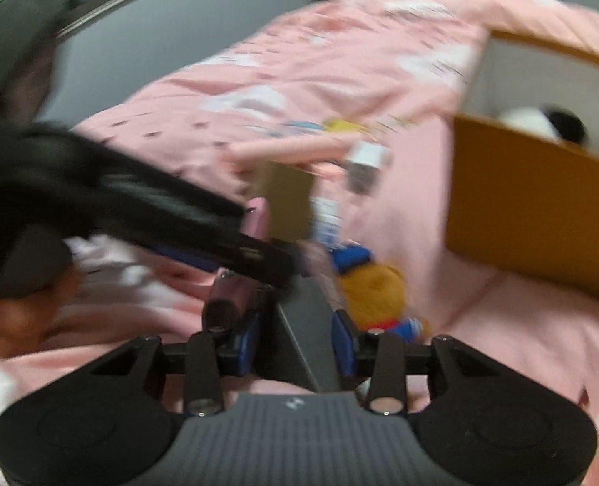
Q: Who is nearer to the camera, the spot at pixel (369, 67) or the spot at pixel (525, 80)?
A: the spot at pixel (525, 80)
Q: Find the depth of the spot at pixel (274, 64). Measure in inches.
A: ~23.0 inches
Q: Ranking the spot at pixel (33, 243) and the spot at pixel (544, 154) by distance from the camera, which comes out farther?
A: the spot at pixel (544, 154)
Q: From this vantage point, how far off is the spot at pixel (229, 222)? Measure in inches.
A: ~4.7 inches
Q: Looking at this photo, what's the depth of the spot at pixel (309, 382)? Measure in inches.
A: ~4.6 inches
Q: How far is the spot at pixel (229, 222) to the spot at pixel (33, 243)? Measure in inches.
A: ~3.3 inches
